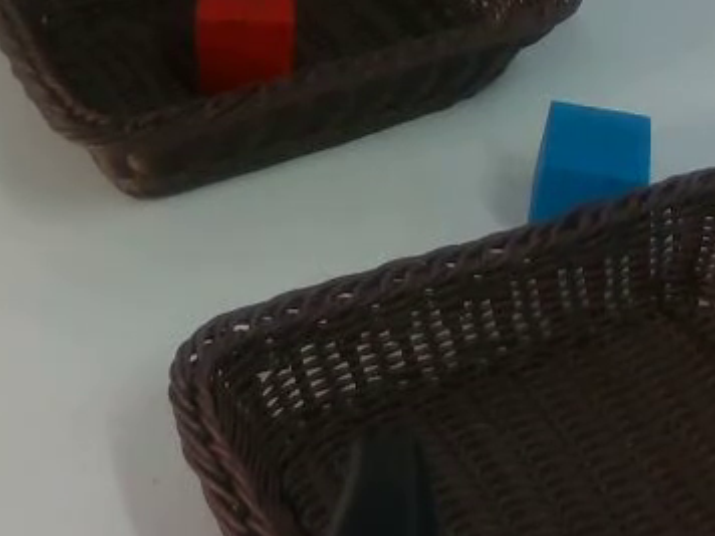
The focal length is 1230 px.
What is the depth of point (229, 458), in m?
0.43
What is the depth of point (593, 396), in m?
0.52
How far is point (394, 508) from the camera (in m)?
0.10
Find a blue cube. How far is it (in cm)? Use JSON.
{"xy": [593, 153], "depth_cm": 57.9}
